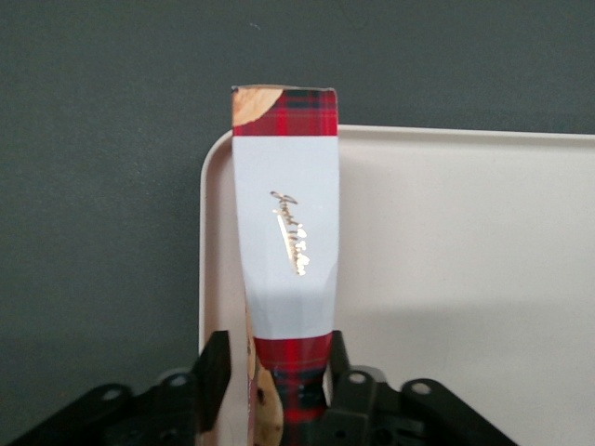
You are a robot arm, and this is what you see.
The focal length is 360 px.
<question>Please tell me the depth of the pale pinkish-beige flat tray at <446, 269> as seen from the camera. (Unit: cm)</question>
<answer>Approximately 21.9 cm</answer>
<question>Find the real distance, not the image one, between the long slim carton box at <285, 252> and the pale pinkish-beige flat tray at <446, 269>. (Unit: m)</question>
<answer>Approximately 0.135 m</answer>
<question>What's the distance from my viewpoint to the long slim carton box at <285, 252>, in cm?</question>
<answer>Approximately 12.4 cm</answer>
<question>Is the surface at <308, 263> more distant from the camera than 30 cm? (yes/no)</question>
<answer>No</answer>
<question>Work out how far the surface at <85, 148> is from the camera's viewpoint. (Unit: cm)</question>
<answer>Approximately 20.2 cm</answer>
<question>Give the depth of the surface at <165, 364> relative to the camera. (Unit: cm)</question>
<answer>Approximately 20.4 cm</answer>
